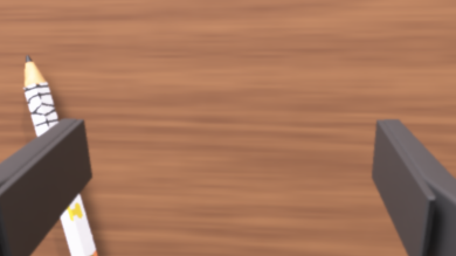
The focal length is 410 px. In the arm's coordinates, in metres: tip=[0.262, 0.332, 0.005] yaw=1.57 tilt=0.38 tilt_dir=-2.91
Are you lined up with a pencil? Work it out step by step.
Pencil: at (76, 212)
Where the gripper would land: (249, 139)
Error right in the image ≈ -0.060 m
Error up in the image ≈ -0.026 m
Image right, in the arm's axes = (cos(yaw), sin(yaw)) = (cos(1.57), sin(1.57)) = (0.001, 1.000)
Image up, in the arm's axes = (-sin(yaw), cos(yaw)) = (-1.000, 0.001)
Move = error right × image right + error up × image up = -0.060 × (0.001, 1.000) + (-0.026) × (-1.000, 0.001) = (0.026, -0.060) m
New position = tip + move = (0.262, 0.332) + (0.026, -0.060) = (0.288, 0.272) m
Length of the move = √(0.026² + (-0.060)²) = 0.065 m
Lined up (within 0.02 m)? 0.065 ≥ 0.02, so no
